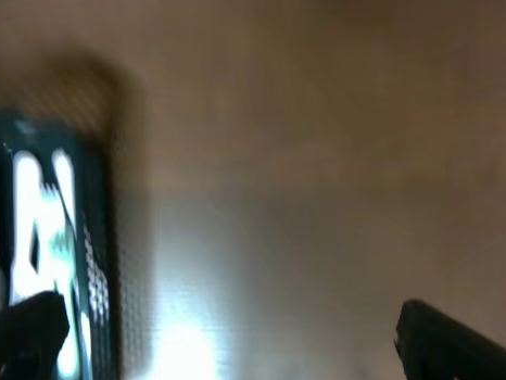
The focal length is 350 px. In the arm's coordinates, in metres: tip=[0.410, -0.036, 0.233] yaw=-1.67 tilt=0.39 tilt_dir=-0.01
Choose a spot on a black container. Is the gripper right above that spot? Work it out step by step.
Black container: pixel (103, 217)
Spot straight below the gripper: (240, 219)
Error right in the picture ≈ -0.128 m
Error up in the picture ≈ 0.003 m
Picture right, in the arm's axes = (cos(yaw), sin(yaw)) = (cos(-1.67), sin(-1.67)) = (-0.099, -0.995)
Picture up, in the arm's axes = (-sin(yaw), cos(yaw)) = (0.995, -0.099)
Move = error right × picture right + error up × picture up = -0.128 × (-0.099, -0.995) + 0.003 × (0.995, -0.099) = (0.016, 0.127) m
Target = tip + move = (0.410, -0.036) + (0.016, 0.127) = (0.426, 0.091) m
Length of the move = √(0.016² + 0.127²) = 0.128 m
Lined up (within 0.02 m)? 0.128 ≥ 0.02, so no
